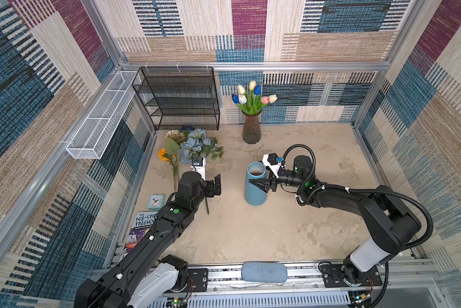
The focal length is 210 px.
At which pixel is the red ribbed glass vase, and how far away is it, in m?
(252, 126), 1.060 m
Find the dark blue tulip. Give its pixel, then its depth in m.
(257, 89), 0.949 m
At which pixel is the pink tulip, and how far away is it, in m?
(265, 100), 0.924 m
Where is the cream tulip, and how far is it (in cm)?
(241, 89), 97.0 cm
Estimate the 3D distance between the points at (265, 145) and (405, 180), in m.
0.644
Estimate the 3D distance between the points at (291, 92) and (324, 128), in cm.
30.0
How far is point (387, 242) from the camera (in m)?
0.473
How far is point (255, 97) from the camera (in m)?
0.993
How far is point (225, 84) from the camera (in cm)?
107.2
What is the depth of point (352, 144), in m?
1.157
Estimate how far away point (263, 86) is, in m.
1.089
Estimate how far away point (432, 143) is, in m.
0.768
